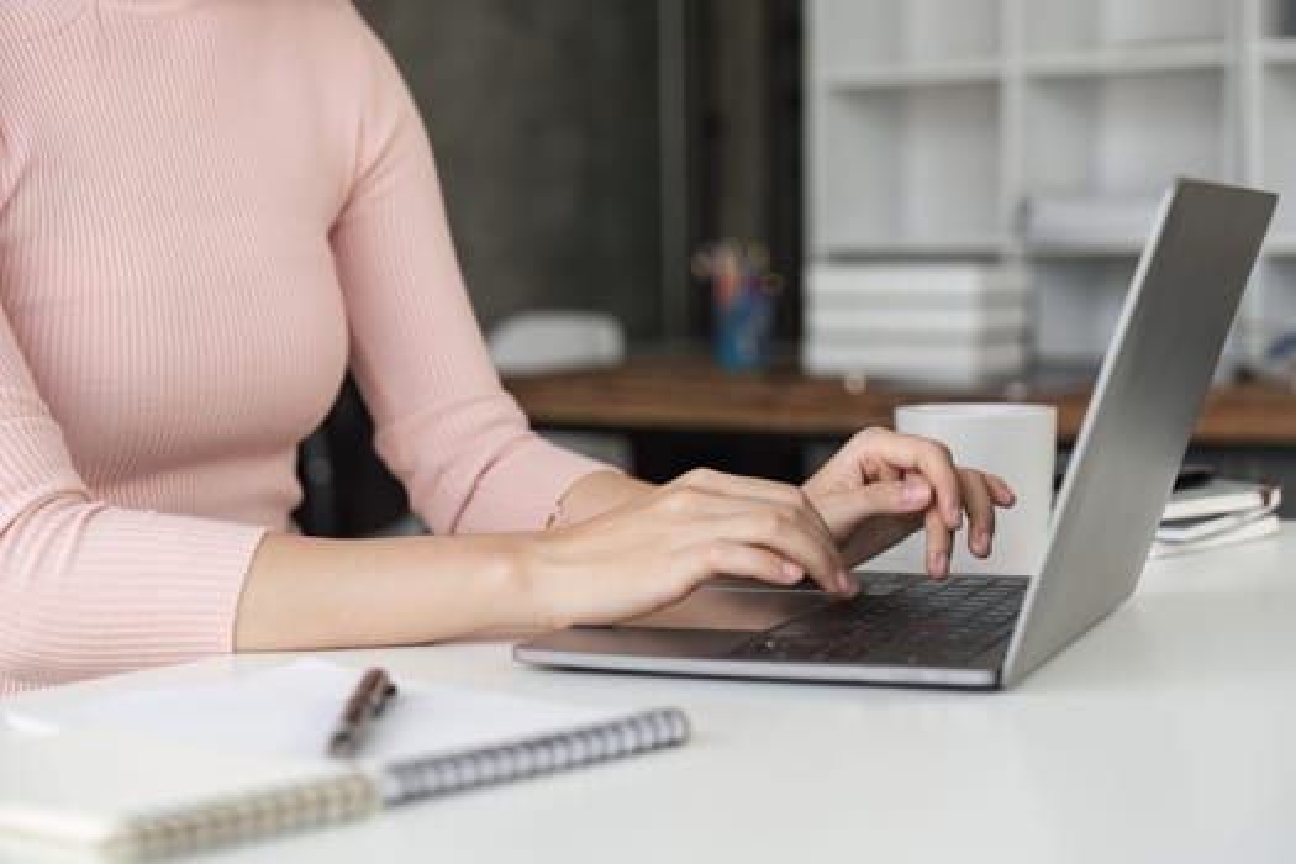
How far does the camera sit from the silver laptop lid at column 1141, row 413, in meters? 1.42 m
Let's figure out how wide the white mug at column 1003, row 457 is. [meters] 0.08 m
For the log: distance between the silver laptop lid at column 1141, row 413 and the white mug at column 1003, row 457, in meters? 0.23 m
